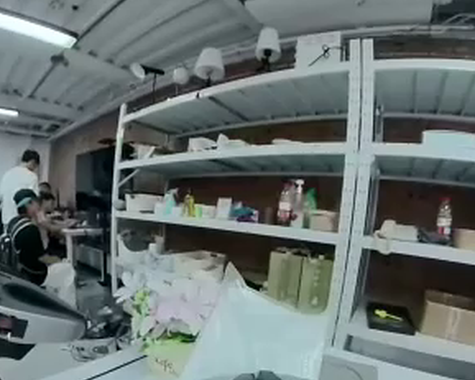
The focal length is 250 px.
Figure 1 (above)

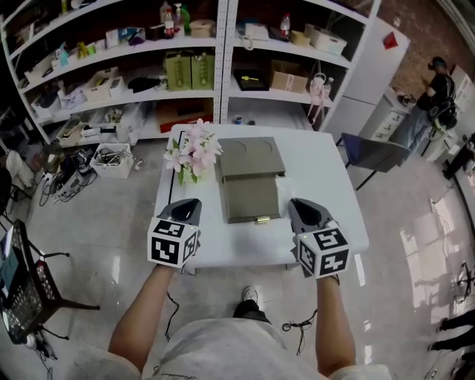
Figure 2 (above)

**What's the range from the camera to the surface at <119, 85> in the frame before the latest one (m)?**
3.44 m

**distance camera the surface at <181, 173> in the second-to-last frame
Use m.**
2.34 m

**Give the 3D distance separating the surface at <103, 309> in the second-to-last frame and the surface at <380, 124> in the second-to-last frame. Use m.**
2.69 m

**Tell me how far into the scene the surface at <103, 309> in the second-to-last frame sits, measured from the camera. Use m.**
1.96 m

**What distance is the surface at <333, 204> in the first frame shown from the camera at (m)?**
1.70 m

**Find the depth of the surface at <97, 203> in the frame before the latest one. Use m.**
2.80 m

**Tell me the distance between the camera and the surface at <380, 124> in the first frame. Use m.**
1.52 m

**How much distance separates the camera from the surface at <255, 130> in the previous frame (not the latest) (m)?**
2.14 m

